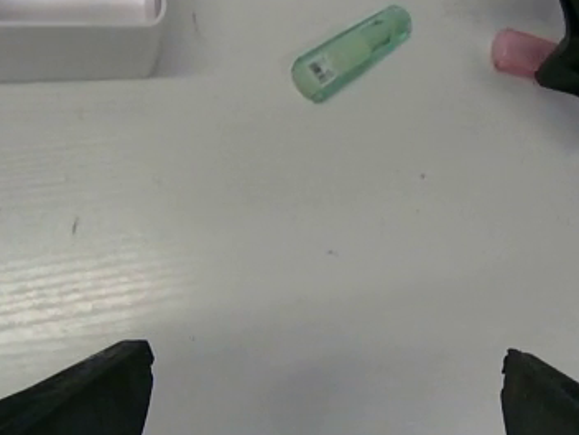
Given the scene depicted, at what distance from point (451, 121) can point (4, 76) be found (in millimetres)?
258

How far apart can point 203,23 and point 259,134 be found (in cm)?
7.0

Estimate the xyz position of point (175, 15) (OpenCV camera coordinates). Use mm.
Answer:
(-64, -114, 389)

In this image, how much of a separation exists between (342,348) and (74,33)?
0.215 meters

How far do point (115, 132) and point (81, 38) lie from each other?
0.063 m

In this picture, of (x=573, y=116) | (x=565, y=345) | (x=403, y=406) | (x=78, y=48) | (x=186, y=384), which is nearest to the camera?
(x=78, y=48)

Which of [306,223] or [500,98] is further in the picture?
[500,98]

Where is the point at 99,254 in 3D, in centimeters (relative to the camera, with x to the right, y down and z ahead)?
(-10.2, 2.1, 35.8)

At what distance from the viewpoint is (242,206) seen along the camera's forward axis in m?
0.379

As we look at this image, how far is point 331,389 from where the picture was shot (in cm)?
37.2

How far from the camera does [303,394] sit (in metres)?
0.369

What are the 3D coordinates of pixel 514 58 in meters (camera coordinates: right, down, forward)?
(0.147, -0.103, 0.422)

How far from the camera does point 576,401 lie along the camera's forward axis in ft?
0.328

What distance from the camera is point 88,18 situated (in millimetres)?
374

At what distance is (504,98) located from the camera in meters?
0.428

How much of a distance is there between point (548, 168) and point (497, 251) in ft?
0.229

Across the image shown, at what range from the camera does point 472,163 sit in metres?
0.416

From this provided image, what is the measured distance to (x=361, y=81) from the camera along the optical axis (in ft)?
1.336

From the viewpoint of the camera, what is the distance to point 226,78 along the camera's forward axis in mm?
389

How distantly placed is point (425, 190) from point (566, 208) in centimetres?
10.5

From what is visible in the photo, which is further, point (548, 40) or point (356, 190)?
point (548, 40)

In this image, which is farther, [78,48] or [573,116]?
[573,116]

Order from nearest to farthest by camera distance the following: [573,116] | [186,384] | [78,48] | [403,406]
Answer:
1. [78,48]
2. [186,384]
3. [403,406]
4. [573,116]
